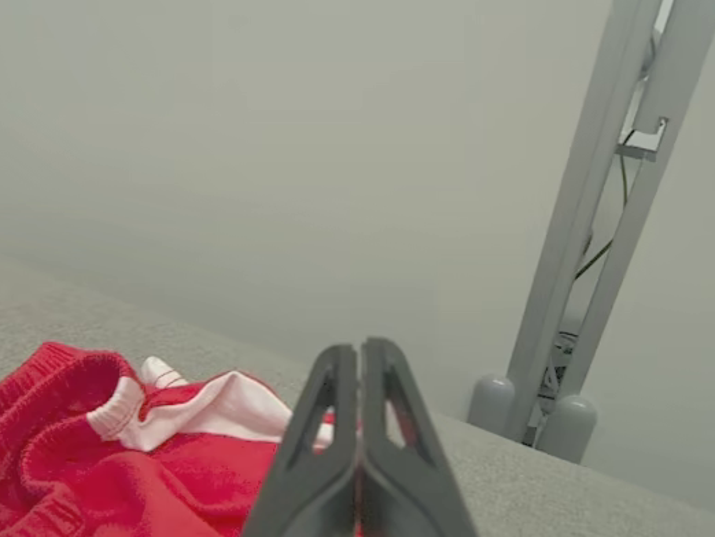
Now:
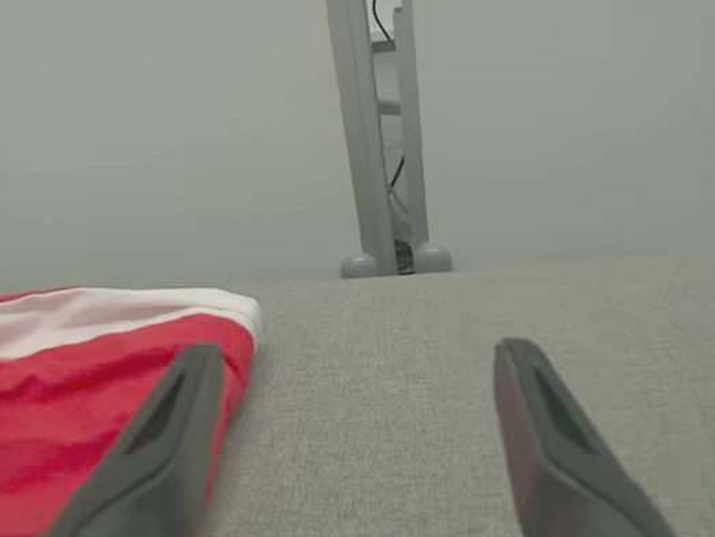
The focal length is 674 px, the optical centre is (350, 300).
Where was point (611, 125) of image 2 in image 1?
out of view
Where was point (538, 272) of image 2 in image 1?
out of view
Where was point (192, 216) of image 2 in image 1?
[350, 269]
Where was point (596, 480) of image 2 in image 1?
on the gripper
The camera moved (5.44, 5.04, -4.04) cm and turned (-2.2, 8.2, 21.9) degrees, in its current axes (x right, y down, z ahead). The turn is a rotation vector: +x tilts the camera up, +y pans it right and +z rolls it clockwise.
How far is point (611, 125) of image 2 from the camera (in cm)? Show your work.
In image 1: out of view, so can't triangulate
Depth by eye ≈ 62.0 cm
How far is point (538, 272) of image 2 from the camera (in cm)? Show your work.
In image 1: out of view, so can't triangulate
Depth by eye ≈ 37.4 cm
